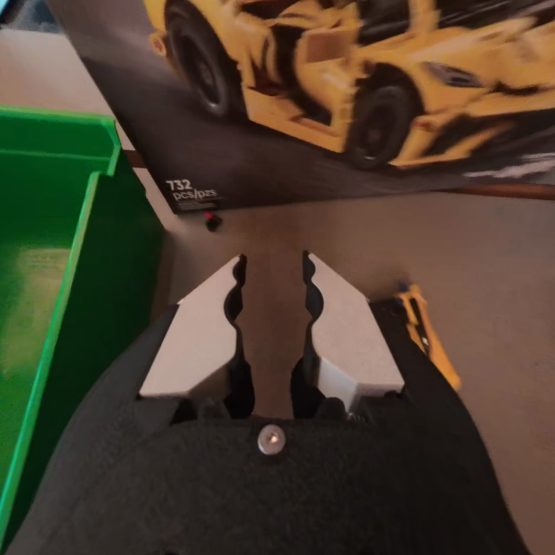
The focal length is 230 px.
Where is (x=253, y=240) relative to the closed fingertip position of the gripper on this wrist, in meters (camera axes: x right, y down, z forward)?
(-0.022, -0.020, 0.066)

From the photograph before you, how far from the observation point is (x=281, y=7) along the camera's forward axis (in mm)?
101

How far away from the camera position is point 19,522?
0.269ft

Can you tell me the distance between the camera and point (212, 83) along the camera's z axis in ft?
0.406

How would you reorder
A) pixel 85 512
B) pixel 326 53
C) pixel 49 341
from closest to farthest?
pixel 85 512, pixel 49 341, pixel 326 53

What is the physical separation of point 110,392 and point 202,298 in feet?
0.139

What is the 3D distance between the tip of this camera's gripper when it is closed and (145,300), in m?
0.109

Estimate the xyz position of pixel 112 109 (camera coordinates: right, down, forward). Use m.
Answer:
(-0.091, -0.092, 0.128)

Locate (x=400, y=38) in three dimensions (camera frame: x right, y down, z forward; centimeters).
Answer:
(6.2, -12.0, 11.7)

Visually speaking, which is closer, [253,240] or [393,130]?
[393,130]

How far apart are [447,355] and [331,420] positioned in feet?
0.643

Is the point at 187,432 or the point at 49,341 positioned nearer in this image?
the point at 187,432

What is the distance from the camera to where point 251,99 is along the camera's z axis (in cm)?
13.3

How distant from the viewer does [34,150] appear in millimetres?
143

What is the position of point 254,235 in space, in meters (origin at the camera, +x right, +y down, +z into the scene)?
(-0.022, -0.040, 0.220)

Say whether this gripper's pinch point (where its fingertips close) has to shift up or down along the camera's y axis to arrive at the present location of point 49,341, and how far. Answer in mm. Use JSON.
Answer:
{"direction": "down", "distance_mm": 40}

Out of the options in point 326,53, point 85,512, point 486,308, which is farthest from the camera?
point 486,308

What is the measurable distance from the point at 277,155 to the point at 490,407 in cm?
26.0

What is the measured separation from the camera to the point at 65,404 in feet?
0.326

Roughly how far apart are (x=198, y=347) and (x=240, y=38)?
13.8 cm

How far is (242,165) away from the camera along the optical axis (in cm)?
17.7

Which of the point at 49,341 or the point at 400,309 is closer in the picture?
the point at 49,341

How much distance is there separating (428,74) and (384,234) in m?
0.121

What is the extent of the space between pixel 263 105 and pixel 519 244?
0.902ft

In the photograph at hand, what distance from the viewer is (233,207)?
22.2cm

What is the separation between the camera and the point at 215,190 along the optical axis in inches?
7.78

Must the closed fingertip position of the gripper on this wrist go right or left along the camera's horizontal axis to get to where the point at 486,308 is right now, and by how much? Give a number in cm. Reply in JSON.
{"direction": "right", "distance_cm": 18.9}
